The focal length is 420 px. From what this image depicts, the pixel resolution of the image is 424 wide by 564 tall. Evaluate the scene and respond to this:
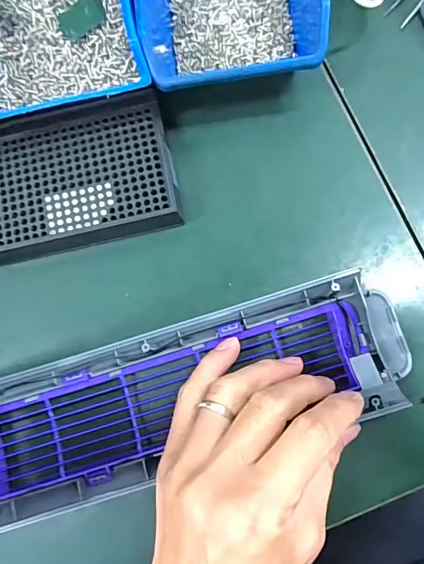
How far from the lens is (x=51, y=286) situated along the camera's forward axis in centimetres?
31.0

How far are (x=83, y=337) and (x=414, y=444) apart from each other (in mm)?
235

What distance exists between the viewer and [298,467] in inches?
6.86

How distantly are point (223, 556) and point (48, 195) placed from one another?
0.795ft

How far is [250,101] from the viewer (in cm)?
30.8

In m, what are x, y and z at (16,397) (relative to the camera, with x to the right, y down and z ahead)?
(-0.124, 0.075, 0.274)

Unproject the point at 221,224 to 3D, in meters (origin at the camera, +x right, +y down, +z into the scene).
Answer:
(0.008, -0.040, 0.291)

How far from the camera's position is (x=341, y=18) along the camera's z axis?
1.019 ft

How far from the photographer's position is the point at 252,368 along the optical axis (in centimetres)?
22.3

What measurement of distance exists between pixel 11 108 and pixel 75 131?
0.041 meters

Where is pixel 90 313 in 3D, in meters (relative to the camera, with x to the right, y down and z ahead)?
(-0.085, 0.023, 0.302)

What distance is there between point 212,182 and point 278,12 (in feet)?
0.433

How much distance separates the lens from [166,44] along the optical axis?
0.994 feet

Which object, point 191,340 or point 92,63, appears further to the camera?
point 92,63

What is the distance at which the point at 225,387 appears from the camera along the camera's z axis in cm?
21.2

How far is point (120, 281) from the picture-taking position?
301 mm

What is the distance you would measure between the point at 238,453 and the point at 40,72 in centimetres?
28.4

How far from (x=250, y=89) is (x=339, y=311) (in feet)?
0.582

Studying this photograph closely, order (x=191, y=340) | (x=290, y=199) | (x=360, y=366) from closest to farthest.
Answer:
(x=360, y=366) → (x=191, y=340) → (x=290, y=199)

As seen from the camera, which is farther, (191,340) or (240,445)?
(191,340)

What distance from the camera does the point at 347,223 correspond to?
275 mm

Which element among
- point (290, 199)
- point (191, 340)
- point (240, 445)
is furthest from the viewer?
point (290, 199)

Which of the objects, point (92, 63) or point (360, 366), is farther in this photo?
point (92, 63)
